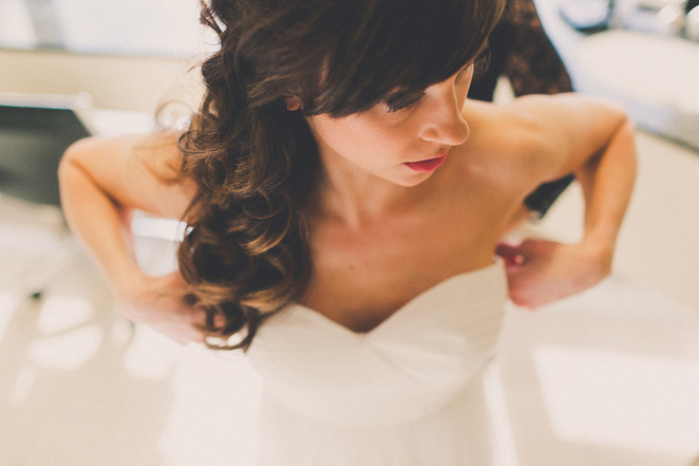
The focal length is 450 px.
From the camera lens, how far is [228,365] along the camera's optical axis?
1738 mm

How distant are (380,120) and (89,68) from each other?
2178mm

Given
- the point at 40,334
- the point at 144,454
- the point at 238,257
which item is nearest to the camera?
the point at 238,257

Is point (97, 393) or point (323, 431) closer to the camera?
point (323, 431)

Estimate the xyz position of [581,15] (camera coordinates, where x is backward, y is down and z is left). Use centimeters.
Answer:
(-173, -83, -88)

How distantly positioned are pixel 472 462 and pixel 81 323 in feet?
5.53

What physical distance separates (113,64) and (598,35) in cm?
209

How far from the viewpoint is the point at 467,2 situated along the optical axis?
0.41 metres

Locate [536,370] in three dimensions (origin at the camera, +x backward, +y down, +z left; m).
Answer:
(-1.74, 0.52, -0.72)

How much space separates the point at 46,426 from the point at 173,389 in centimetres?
43

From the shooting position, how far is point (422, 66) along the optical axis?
1.42 ft

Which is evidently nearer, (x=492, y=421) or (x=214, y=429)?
(x=492, y=421)

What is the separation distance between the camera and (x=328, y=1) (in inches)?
15.9

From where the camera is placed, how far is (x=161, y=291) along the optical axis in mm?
804

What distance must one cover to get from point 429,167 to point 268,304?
1.16 ft

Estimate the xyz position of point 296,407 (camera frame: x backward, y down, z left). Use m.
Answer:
(-0.89, 0.34, 0.11)

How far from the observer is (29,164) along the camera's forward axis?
1538mm

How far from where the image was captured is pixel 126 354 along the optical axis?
70.2 inches

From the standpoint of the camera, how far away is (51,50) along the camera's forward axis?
2105mm

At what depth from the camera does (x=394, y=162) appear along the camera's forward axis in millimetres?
584

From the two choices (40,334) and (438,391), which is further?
(40,334)

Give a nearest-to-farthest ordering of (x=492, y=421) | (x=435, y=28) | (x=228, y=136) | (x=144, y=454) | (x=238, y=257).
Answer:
(x=435, y=28)
(x=228, y=136)
(x=238, y=257)
(x=492, y=421)
(x=144, y=454)

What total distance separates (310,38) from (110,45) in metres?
2.14
